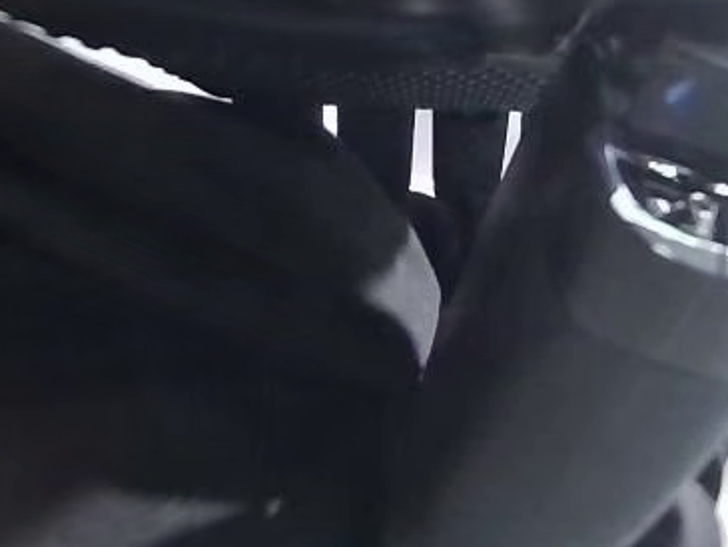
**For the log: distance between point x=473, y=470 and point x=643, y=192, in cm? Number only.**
4.1

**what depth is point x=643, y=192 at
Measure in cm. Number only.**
6.0

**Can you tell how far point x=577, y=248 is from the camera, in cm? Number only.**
6.0

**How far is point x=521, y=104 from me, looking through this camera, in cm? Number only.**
8.1

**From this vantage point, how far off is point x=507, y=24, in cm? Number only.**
5.9

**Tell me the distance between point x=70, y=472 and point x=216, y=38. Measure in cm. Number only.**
6.1

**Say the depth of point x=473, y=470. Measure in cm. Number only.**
7.8

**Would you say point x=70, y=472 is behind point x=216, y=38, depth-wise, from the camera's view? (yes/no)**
Yes.

